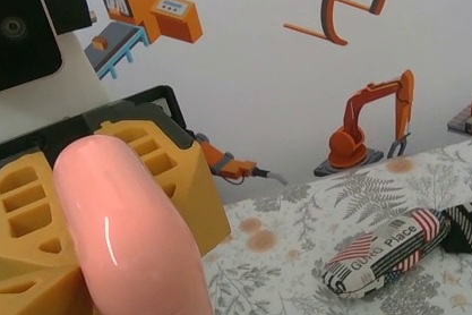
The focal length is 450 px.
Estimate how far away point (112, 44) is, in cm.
62.6
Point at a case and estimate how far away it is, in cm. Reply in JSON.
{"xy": [136, 262], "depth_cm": 8.1}
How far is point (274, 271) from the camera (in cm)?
53.1
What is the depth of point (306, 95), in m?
0.711
